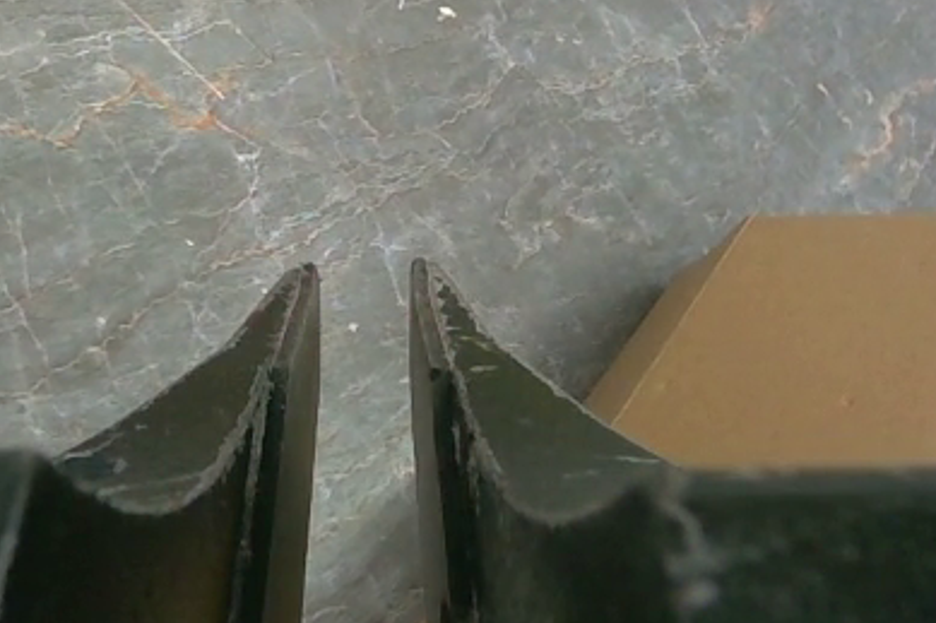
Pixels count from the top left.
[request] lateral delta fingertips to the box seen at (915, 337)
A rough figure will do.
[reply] From here, 16cm to the right.
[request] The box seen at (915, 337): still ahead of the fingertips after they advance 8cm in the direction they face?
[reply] no
